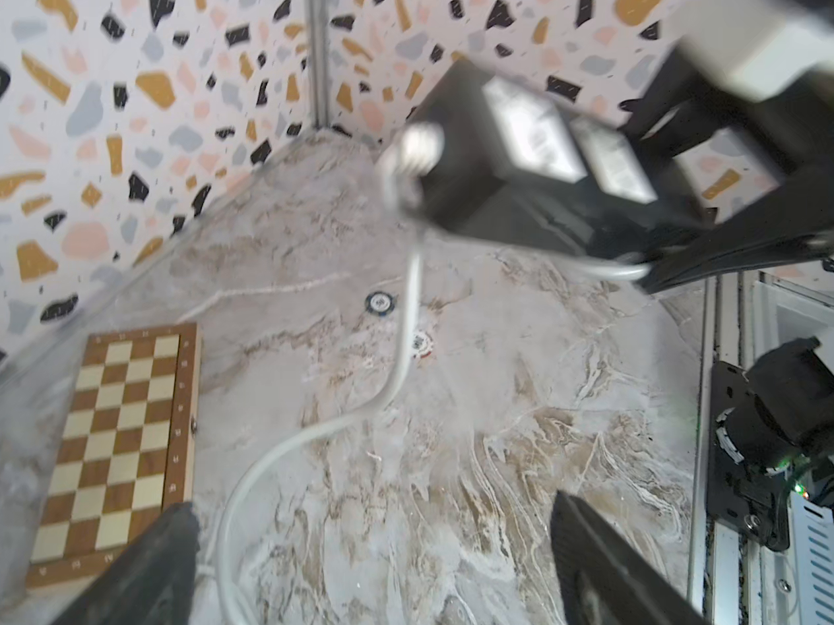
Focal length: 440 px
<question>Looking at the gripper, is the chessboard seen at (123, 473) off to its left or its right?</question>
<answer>Left</answer>
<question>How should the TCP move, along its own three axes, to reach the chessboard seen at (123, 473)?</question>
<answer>Left: 24.3 cm, then down: 26.6 cm, then forward: 23.5 cm</answer>
